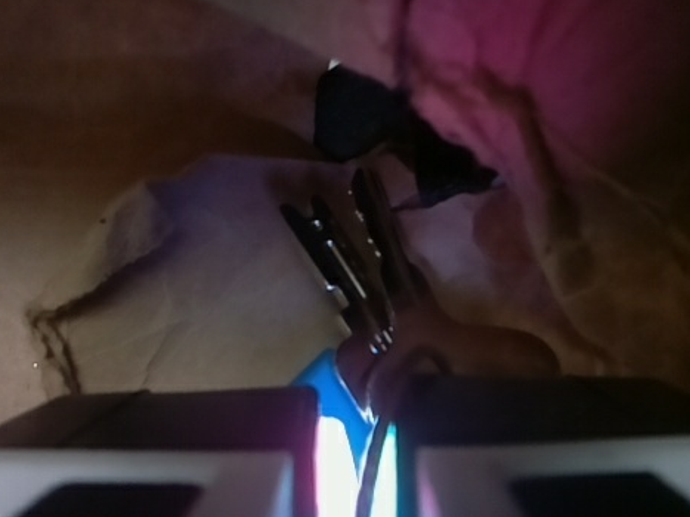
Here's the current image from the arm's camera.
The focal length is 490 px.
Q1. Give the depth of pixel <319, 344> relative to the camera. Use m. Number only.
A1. 0.086

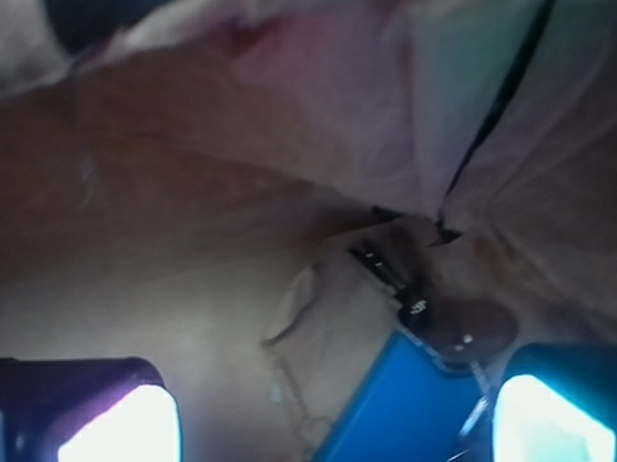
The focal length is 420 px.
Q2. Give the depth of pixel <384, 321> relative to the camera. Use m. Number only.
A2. 0.134

